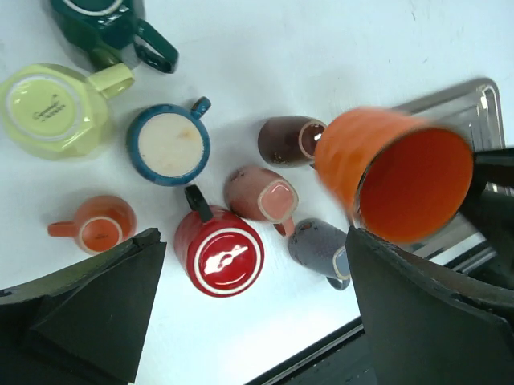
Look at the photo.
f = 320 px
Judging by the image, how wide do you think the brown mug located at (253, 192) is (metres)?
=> ~0.055 m
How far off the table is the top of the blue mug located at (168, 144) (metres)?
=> ~0.063 m
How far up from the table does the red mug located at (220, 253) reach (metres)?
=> ~0.086 m
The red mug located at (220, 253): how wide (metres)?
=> ~0.078 m
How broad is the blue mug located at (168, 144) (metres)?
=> ~0.079 m
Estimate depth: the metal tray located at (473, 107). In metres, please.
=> ~0.535 m
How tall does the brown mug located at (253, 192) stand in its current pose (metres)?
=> ~0.088 m
